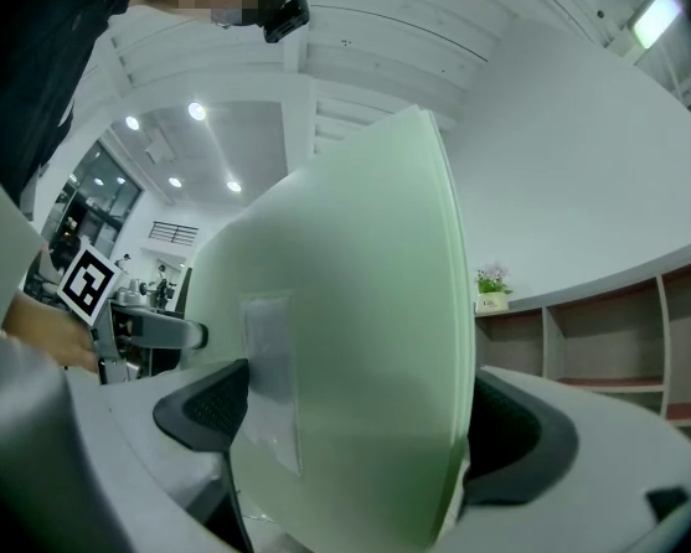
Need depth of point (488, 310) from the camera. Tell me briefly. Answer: The depth of point (488, 310) is 24.5 inches.
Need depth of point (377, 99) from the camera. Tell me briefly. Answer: The depth of point (377, 99) is 47.6 inches.
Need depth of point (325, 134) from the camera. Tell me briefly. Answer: The depth of point (325, 134) is 68.9 inches.
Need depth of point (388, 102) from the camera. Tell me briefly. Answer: The depth of point (388, 102) is 46.1 inches.
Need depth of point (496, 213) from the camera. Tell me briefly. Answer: The depth of point (496, 213) is 30.7 inches.
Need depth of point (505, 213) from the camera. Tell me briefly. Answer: The depth of point (505, 213) is 28.5 inches.
